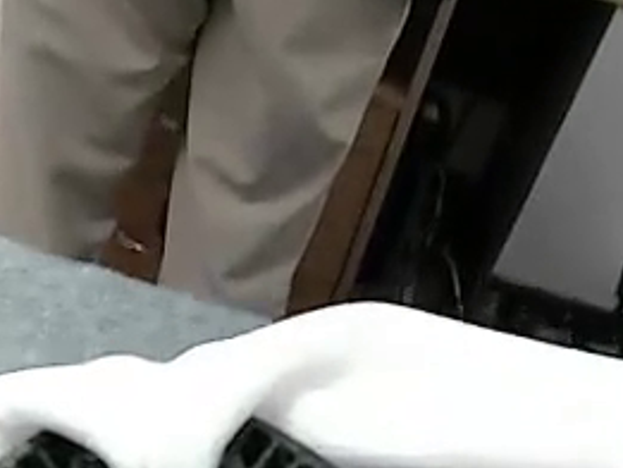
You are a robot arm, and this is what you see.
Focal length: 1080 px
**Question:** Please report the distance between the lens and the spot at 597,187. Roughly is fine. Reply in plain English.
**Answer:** 67 inches from the camera.

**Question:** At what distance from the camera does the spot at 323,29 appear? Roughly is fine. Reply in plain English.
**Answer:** About 32 inches from the camera.

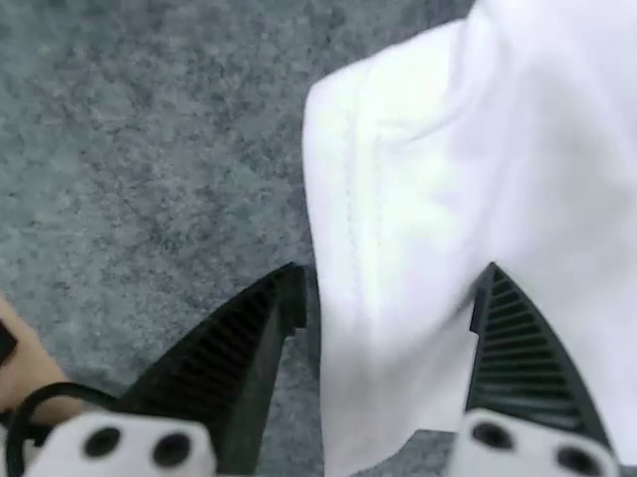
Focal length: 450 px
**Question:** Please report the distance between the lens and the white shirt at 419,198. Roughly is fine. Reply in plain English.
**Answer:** 4 inches from the camera.

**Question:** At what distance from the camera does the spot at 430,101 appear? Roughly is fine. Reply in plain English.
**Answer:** About 4 inches from the camera.

